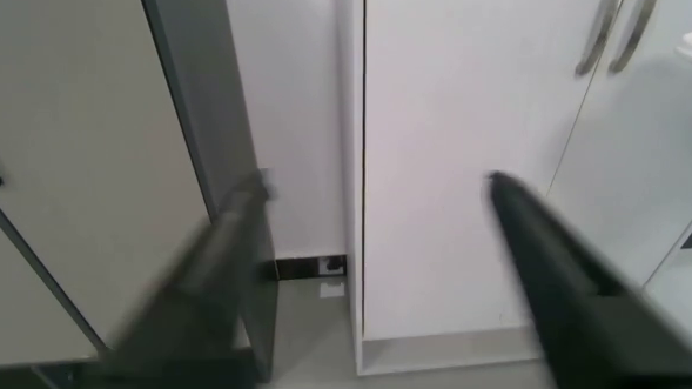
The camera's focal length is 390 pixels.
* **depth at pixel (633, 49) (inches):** 19.8
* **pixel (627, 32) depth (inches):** 19.3
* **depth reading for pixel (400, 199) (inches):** 25.4
